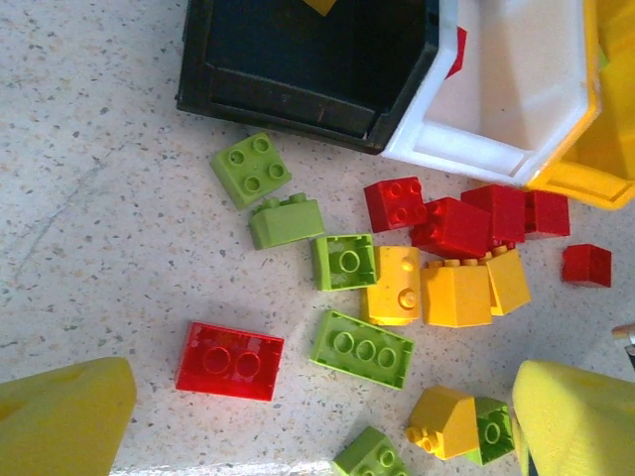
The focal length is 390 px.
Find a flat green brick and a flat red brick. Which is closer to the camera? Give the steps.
Flat green brick: at (362, 348), depth ≈ 23.8 cm
Flat red brick: at (230, 360), depth ≈ 19.3 cm
Compare the depths: 19.3 < 23.8
Closer to the camera: flat red brick
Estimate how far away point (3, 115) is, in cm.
18.3
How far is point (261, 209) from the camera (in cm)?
20.8
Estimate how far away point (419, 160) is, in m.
0.244
